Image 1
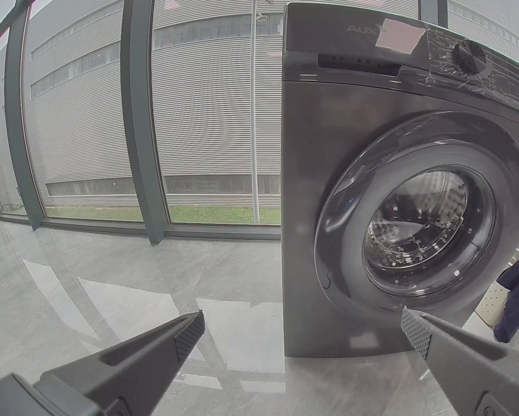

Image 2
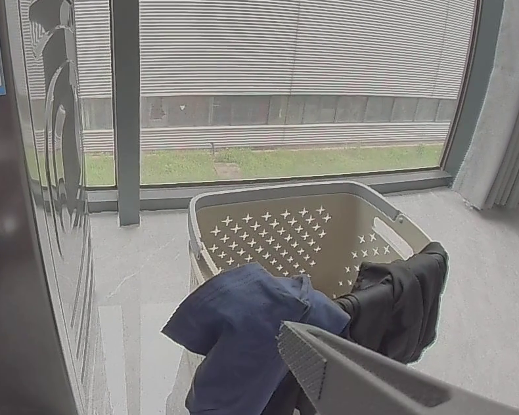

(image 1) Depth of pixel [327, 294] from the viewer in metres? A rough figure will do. About 0.38 meters.
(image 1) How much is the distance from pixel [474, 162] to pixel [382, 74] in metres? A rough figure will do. About 0.22 meters.
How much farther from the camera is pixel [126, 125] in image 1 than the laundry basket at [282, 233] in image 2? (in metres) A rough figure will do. 0.25 meters.
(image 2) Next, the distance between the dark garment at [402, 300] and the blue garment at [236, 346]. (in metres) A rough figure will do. About 0.25 meters.
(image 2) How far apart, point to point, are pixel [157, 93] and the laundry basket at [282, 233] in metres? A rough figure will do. About 0.59 meters.
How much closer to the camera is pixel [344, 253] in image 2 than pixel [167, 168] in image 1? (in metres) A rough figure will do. 0.43 meters.
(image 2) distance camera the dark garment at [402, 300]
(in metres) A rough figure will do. About 0.51 meters.
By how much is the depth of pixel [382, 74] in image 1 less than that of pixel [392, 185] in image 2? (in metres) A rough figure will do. 1.27 meters.
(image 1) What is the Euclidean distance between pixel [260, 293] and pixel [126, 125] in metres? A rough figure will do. About 1.03 meters.
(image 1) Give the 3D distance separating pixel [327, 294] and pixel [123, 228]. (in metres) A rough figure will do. About 1.42 meters.
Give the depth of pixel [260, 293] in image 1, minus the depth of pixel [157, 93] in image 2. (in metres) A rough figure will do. -0.15 meters.
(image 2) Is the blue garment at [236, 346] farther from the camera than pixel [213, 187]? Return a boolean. False
